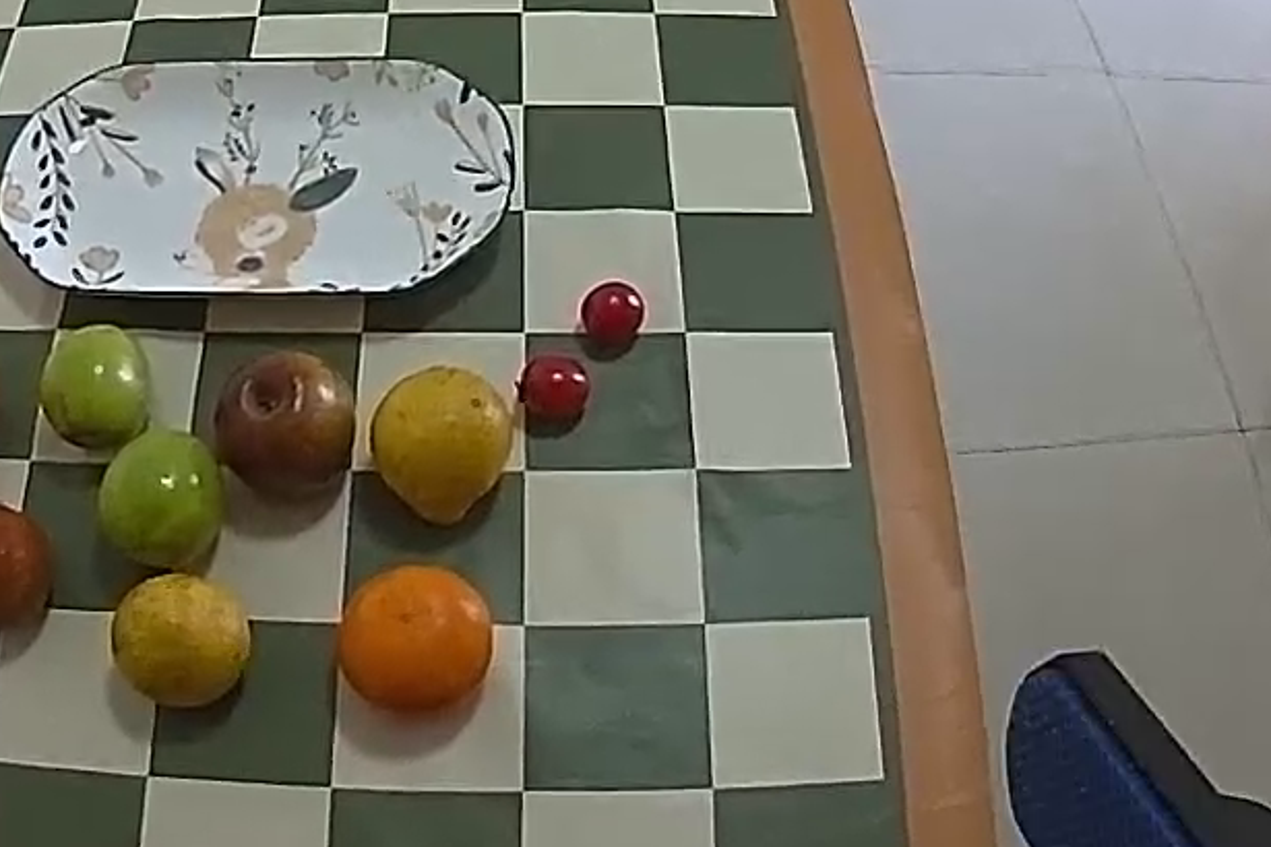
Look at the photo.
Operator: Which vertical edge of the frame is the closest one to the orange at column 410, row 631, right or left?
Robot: left
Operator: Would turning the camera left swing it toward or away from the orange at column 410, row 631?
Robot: toward
